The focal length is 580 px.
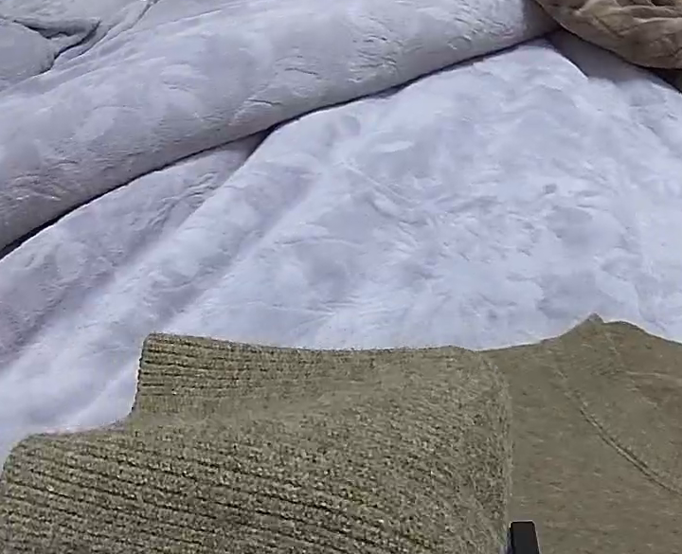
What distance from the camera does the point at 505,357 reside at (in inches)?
10.24

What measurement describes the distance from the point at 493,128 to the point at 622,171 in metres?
0.098

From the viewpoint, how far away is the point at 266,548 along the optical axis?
0.257 feet

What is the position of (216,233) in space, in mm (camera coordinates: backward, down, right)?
(-349, -28, -76)

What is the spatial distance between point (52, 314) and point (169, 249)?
8.2cm

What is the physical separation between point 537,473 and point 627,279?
13.2 centimetres

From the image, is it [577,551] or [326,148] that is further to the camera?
[326,148]

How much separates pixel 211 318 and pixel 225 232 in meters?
0.072

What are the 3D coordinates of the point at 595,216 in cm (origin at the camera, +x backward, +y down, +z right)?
(-32.4, -4.0, 14.8)

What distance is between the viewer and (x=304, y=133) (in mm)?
420

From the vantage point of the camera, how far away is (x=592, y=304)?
0.280m

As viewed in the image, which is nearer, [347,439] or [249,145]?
[347,439]

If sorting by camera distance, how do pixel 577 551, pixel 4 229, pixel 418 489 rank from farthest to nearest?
1. pixel 4 229
2. pixel 577 551
3. pixel 418 489

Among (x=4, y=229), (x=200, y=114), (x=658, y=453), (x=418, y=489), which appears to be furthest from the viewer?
(x=200, y=114)

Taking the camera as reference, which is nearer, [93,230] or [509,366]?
[509,366]

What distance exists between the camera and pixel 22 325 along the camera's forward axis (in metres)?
0.313

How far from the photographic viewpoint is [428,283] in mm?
300

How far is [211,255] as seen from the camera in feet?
1.107

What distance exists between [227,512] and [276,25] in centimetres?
42.1

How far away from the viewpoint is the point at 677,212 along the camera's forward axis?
330 millimetres

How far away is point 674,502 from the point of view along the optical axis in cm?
19.8

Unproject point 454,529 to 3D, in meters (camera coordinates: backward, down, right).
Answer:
(-0.083, 0.039, 0.017)

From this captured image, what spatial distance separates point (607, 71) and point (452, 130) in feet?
0.721
